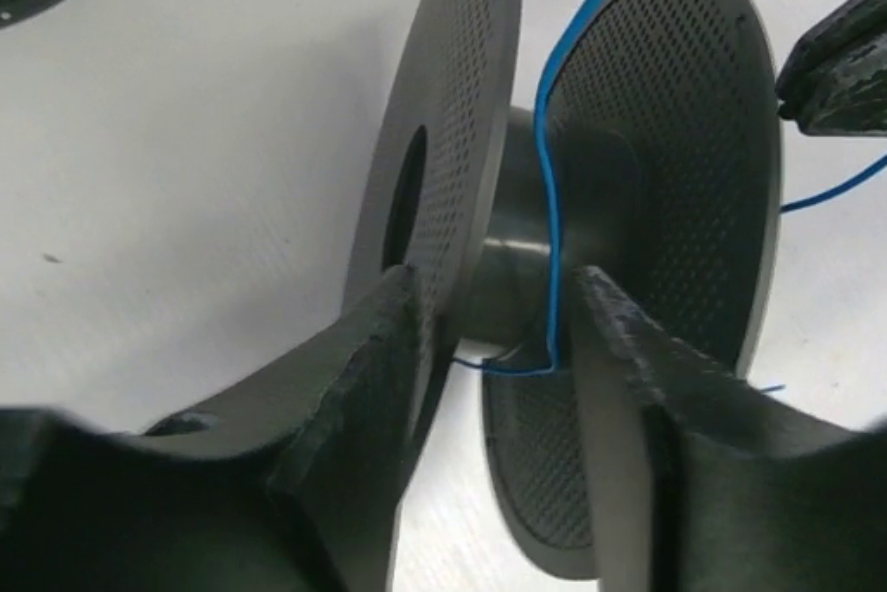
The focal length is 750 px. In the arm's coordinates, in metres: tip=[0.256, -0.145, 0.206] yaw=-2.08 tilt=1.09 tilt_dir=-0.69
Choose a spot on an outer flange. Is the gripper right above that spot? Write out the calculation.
Outer flange: at (663, 87)
Spot straight below the gripper: (365, 309)
Gap right in the image ≈ 0.052 m
Gap up in the image ≈ 0.053 m
Image right, in the arm's axes = (cos(yaw), sin(yaw)) = (cos(-2.08), sin(-2.08)) = (-0.487, -0.873)
Image up, in the arm's axes = (-sin(yaw), cos(yaw)) = (0.873, -0.487)
Move = gap right * image right + gap up * image up = 0.052 * (-0.487, -0.873) + 0.053 * (0.873, -0.487) = (0.021, -0.071) m
Goal = tip + move = (0.256, -0.145) + (0.021, -0.071) = (0.277, -0.216) m
Distance to move = sqrt(0.021^2 + (-0.071)^2) = 0.074 m
Lined up (within 0.02 m)? 0.074 >= 0.02, so no
